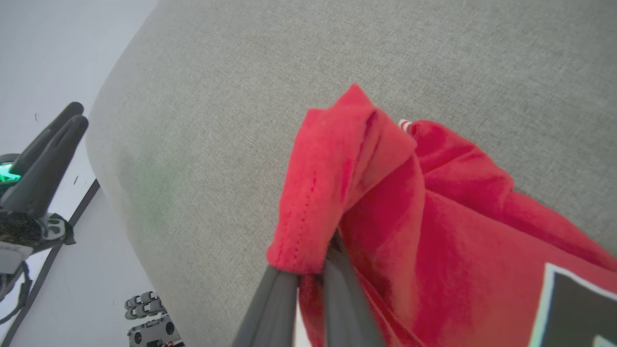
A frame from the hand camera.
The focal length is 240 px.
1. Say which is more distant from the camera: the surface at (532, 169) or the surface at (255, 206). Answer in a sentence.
The surface at (255, 206) sits farther back.
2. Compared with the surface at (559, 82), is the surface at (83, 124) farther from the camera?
Yep.
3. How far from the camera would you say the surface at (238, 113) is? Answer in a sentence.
Its depth is about 222 mm.
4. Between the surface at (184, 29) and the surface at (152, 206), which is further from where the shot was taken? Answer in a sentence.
The surface at (184, 29) lies farther out.
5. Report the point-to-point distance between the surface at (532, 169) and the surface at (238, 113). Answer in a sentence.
The distance is about 219 mm.
